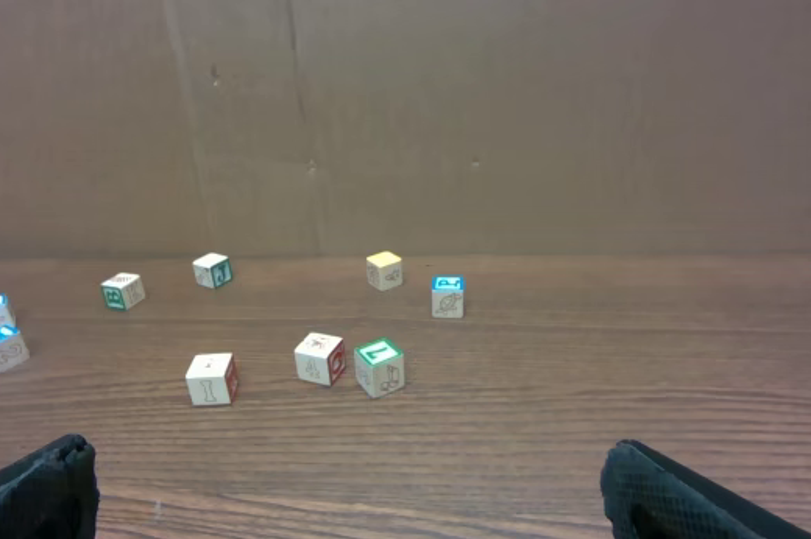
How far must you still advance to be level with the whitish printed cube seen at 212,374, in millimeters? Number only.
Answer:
250
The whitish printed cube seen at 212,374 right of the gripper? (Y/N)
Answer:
N
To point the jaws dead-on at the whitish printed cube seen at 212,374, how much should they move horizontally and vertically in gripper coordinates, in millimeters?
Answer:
left 116; down 157
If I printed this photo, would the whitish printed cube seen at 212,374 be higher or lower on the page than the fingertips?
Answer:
higher
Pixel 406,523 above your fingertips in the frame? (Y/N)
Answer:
N
